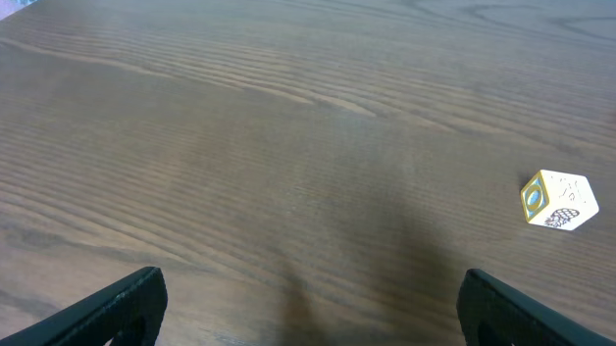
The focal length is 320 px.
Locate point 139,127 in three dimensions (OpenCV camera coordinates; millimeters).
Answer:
(-158, -42, 298)

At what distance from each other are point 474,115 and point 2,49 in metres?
0.54

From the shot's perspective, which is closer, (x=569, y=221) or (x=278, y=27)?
(x=569, y=221)

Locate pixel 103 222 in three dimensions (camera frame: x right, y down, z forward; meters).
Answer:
(-0.152, 0.037, 0.236)

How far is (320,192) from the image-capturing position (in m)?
0.25

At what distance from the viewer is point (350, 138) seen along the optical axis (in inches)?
11.29

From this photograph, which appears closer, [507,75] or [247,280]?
[247,280]

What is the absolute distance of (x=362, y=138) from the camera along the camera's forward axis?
0.29 metres

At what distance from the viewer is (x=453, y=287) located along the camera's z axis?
0.673ft

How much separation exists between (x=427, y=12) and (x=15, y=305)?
1.691 feet

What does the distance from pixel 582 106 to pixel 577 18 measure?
7.76 inches

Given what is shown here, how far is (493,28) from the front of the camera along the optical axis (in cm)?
40.3

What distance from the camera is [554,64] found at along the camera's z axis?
0.35 meters

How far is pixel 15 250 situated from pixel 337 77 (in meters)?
0.31

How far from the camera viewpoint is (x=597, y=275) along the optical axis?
8.21 inches

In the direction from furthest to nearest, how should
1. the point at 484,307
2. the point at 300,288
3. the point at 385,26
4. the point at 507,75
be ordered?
the point at 385,26 → the point at 507,75 → the point at 300,288 → the point at 484,307

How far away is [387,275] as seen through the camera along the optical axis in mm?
210

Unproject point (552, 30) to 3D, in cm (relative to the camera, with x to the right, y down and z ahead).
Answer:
(31.2, -18.1, 39.9)

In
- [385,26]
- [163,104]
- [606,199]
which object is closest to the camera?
[606,199]

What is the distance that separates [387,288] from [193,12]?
0.43 m

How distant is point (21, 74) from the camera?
35.0cm

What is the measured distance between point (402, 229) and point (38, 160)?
31.0 centimetres

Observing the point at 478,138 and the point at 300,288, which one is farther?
the point at 478,138
